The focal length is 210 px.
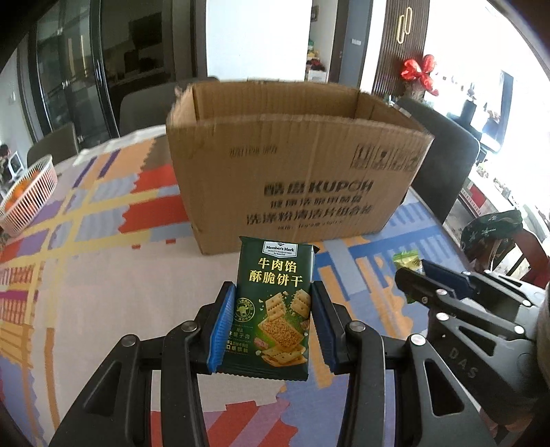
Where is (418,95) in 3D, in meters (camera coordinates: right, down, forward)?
(1.755, -1.664, 1.662)

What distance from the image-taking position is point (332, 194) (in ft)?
0.603

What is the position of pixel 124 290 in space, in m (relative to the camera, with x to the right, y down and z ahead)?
(-0.168, 0.064, 0.192)

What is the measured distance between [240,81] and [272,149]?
0.483 feet

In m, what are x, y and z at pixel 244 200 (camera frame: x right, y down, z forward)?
(-0.023, -0.027, 0.171)

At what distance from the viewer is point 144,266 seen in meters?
0.213

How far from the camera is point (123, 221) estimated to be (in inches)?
10.08

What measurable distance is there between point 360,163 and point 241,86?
0.560 ft

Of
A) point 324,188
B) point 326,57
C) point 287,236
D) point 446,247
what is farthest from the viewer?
point 326,57

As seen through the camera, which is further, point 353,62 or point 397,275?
point 353,62

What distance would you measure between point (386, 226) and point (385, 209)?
6.3 centimetres

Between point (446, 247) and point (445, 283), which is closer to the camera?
point (445, 283)

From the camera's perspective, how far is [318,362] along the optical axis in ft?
0.530

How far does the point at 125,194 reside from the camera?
0.966 feet

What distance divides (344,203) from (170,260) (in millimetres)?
199

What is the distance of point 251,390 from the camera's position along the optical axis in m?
0.144

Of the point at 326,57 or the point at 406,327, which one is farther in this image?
the point at 326,57

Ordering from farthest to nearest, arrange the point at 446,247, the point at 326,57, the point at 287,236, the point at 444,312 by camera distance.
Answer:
the point at 326,57 > the point at 446,247 > the point at 287,236 > the point at 444,312

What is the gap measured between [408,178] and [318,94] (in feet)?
0.518

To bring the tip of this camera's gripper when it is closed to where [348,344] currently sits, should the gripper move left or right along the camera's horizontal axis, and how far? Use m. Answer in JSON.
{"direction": "right", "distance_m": 0.030}

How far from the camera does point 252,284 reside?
0.117 m

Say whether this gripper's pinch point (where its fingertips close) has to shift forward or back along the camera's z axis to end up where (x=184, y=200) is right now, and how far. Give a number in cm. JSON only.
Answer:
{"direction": "forward", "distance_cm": 2.9}

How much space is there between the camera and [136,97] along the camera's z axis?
49.0 cm

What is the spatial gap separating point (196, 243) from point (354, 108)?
0.284 m

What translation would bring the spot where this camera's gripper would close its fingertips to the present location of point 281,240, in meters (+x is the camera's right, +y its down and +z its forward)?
(0.010, -0.028, 0.097)

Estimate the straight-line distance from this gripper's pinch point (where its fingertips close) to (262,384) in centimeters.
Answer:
9.6

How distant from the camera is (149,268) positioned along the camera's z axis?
0.695ft
